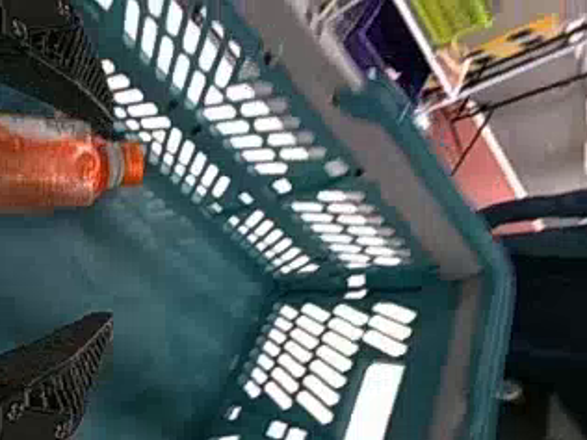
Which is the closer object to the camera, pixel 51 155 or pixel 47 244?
pixel 51 155

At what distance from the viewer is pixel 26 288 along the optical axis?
0.291 m

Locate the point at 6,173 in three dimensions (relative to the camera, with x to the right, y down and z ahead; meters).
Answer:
(-0.183, -0.030, 0.245)

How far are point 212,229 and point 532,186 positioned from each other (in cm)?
434.0

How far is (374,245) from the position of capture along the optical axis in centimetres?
31.4

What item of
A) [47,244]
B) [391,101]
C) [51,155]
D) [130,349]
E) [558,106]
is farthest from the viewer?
[558,106]

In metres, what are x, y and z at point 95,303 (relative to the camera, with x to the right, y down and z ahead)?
(-0.164, 0.069, 0.323)

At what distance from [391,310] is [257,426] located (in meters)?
0.148

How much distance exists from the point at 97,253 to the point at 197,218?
0.335 ft

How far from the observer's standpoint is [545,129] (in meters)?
3.973

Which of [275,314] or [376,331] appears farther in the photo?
[275,314]

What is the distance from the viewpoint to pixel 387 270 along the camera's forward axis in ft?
1.077

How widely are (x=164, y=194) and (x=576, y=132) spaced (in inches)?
194.87

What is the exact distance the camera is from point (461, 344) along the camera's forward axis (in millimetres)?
263

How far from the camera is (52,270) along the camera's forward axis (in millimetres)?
304

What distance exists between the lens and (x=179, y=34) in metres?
0.229

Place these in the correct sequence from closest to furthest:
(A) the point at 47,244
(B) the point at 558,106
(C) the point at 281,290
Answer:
(A) the point at 47,244 < (C) the point at 281,290 < (B) the point at 558,106

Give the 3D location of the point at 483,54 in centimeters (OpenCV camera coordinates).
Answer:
(83.5, -72.9, 181.1)

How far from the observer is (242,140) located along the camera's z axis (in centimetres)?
30.9

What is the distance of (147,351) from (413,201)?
258 millimetres

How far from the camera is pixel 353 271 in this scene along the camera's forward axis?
353 mm

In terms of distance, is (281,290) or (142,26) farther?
(281,290)

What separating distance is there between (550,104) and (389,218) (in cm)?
447.5
